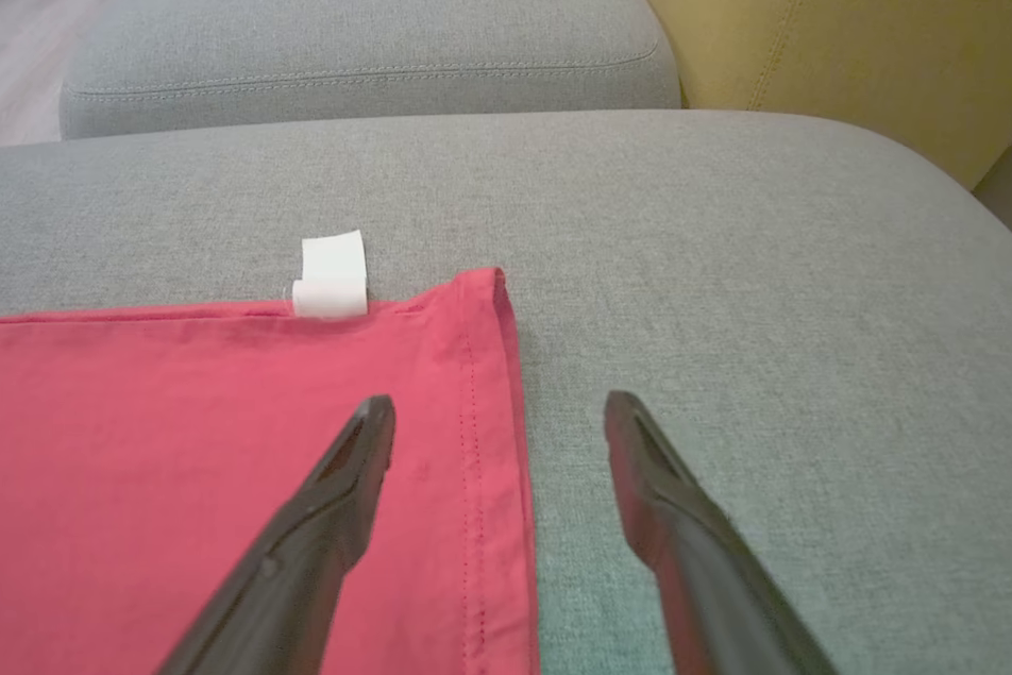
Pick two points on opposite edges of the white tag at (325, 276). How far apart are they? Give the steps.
Actual size ≈ 2.7 cm
Endpoints: (296, 279), (366, 272)
Size in pixels = √((366 - 296)² + (279 - 272)²) = 70 px
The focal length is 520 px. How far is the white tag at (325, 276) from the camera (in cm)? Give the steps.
Distance from the camera = focal length · actual size / size in pixels = 520 · 2.7 / 70 = 20.1 cm
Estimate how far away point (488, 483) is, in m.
0.155
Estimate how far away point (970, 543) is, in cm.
15.7
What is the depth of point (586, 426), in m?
0.173
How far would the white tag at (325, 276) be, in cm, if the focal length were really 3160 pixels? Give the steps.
Distance from the camera = focal length · actual size / size in pixels = 3160 · 2.7 / 70 = 121.9 cm
